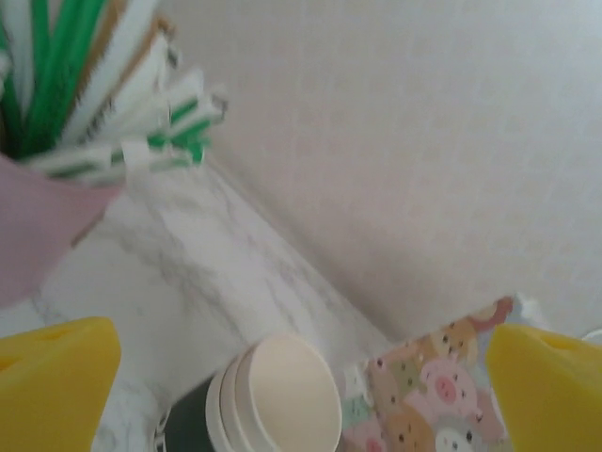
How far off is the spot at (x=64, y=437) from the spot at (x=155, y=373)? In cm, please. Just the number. 28.4
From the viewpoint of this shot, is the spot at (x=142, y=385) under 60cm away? yep
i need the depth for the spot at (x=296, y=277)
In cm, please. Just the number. 58.7
